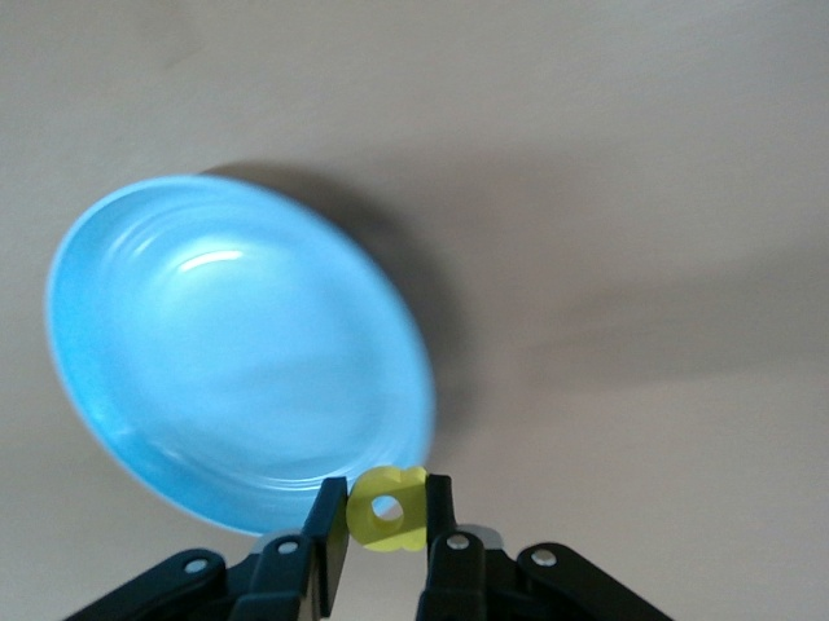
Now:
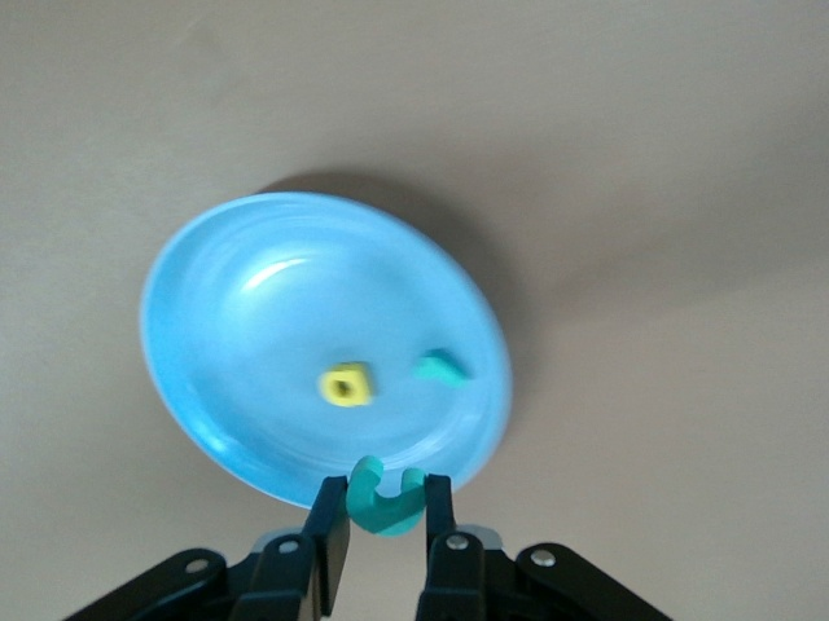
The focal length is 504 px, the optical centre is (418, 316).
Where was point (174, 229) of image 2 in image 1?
[105, 194]
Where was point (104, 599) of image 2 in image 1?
on the gripper
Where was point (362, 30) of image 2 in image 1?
[338, 22]
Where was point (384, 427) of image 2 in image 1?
[299, 446]
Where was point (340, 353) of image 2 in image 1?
[263, 360]
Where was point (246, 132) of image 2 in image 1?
[198, 106]
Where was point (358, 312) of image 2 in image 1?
[289, 321]
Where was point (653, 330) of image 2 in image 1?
[593, 397]
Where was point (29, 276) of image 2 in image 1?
out of view
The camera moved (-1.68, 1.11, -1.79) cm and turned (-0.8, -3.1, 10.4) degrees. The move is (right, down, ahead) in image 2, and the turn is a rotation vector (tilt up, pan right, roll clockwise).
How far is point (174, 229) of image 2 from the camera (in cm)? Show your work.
Same point in image 1: (105, 194)
Lens distortion: small
Corrected for the turn = (105, 194) rotated by (0.8, 3.1, -10.4) degrees = (124, 245)
Disparity in x = 124 - 174 = -50 px
Pixels from centre = 124 - 418 = -294 px
Depth = (focal length * move right - pixels from centre * move ahead) / disparity = (504 * (-1.68) - (-294) * (-1.79)) / (-50) = (-846.72 - 526.26) / (-50) = -1372.98 / (-50) = 27.5 cm
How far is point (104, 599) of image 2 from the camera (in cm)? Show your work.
Same point in image 1: it moves with the camera, so can't triangulate
Estimated depth ≈ 9.8 cm
